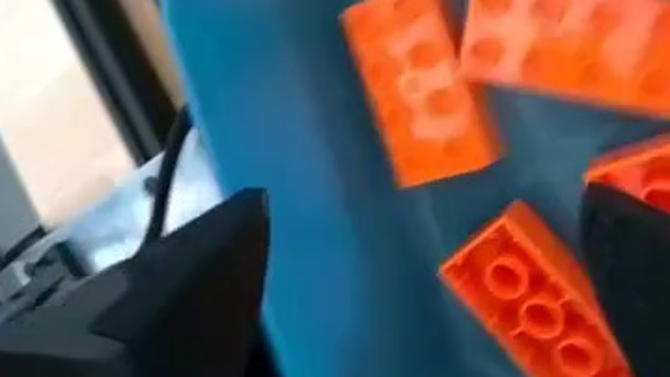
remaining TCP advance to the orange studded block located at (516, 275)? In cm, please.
7.0 centimeters.
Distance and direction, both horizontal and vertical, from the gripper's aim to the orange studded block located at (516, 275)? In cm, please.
Adjust 3.7 centimeters right and 6.2 centimeters down.
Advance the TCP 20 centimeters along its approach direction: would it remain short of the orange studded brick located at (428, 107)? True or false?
false
